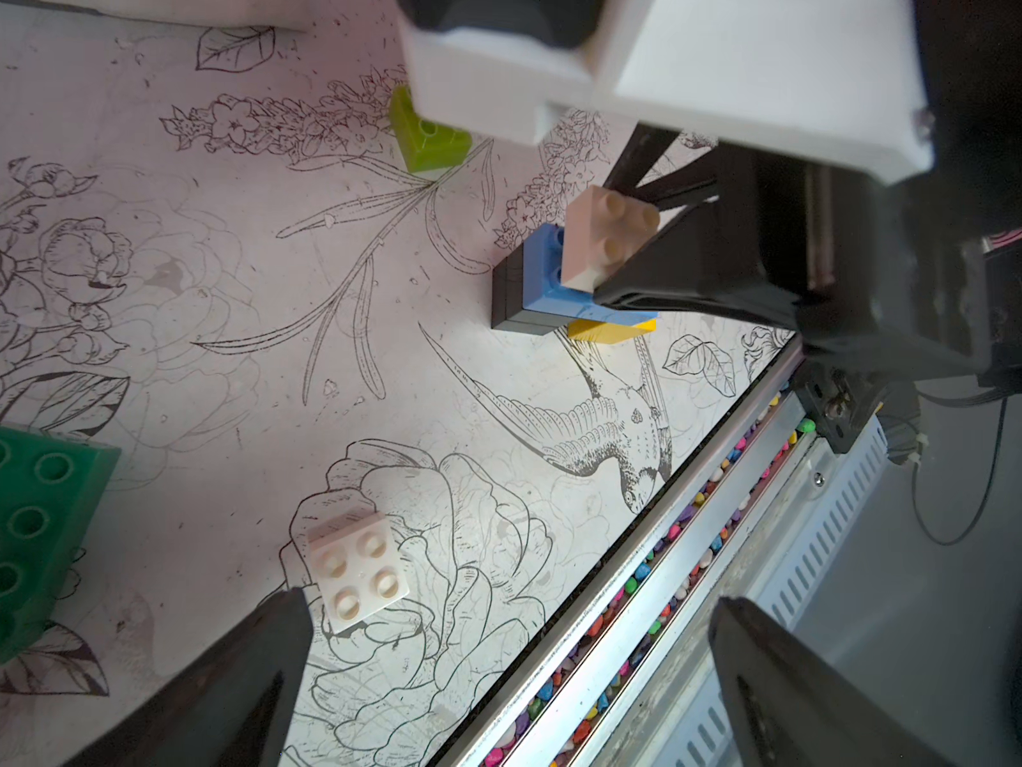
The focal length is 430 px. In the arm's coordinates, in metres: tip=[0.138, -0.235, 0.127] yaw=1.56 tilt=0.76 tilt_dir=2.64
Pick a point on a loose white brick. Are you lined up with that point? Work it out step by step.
Loose white brick: pixel (359, 573)
Where the gripper would land, going straight down: (408, 538)
Error right in the image ≈ -0.023 m
Error up in the image ≈ -0.008 m
Image right, in the arm's axes = (cos(yaw), sin(yaw)) = (cos(1.56), sin(1.56)) = (0.011, 1.000)
Image up, in the arm's axes = (-sin(yaw), cos(yaw)) = (-1.000, 0.011)
Move = error right × image right + error up × image up = -0.023 × (0.011, 1.000) + (-0.008) × (-1.000, 0.011) = (0.008, -0.023) m
Target = tip + move = (0.138, -0.235) + (0.008, -0.023) = (0.146, -0.258) m
Distance to move = √(0.008² + (-0.023)²) = 0.024 m
Lined up (within 0.02 m)? 0.024 ≥ 0.02, so no
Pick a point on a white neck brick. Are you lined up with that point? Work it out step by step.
White neck brick: pixel (611, 231)
Where the gripper would land, going straight down: (408, 538)
Error right in the image ≈ 0.050 m
Error up in the image ≈ 0.111 m
Image right, in the arm's axes = (cos(yaw), sin(yaw)) = (cos(1.56), sin(1.56)) = (0.011, 1.000)
Image up, in the arm's axes = (-sin(yaw), cos(yaw)) = (-1.000, 0.011)
Move = error right × image right + error up × image up = 0.050 × (0.011, 1.000) + 0.111 × (-1.000, 0.011) = (-0.110, 0.051) m
Target = tip + move = (0.138, -0.235) + (-0.110, 0.051) = (0.028, -0.184) m
Distance to move = √((-0.110)² + 0.051²) = 0.121 m
Lined up (within 0.02 m)? 0.121 ≥ 0.02, so no
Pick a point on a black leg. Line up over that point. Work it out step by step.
Black leg: pixel (509, 298)
Where the gripper would land, going straight down: (408, 538)
Error right in the image ≈ 0.039 m
Error up in the image ≈ 0.106 m
Image right, in the arm's axes = (cos(yaw), sin(yaw)) = (cos(1.56), sin(1.56)) = (0.011, 1.000)
Image up, in the arm's axes = (-sin(yaw), cos(yaw)) = (-1.000, 0.011)
Move = error right × image right + error up × image up = 0.039 × (0.011, 1.000) + 0.106 × (-1.000, 0.011) = (-0.106, 0.040) m
Target = tip + move = (0.138, -0.235) + (-0.106, 0.040) = (0.032, -0.195) m
Distance to move = √((-0.106)² + 0.040²) = 0.113 m
Lined up already (within 0.02 m)? 0.113 ≥ 0.02, so no
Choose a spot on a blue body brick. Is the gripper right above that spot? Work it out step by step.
Blue body brick: pixel (544, 273)
Where the gripper would land, going straight down: (408, 538)
Error right in the image ≈ 0.040 m
Error up in the image ≈ 0.106 m
Image right, in the arm's axes = (cos(yaw), sin(yaw)) = (cos(1.56), sin(1.56)) = (0.011, 1.000)
Image up, in the arm's axes = (-sin(yaw), cos(yaw)) = (-1.000, 0.011)
Move = error right × image right + error up × image up = 0.040 × (0.011, 1.000) + 0.106 × (-1.000, 0.011) = (-0.106, 0.041) m
Target = tip + move = (0.138, -0.235) + (-0.106, 0.041) = (0.032, -0.194) m
Distance to move = √((-0.106)² + 0.041²) = 0.114 m
Lined up (within 0.02 m)? 0.114 ≥ 0.02, so no
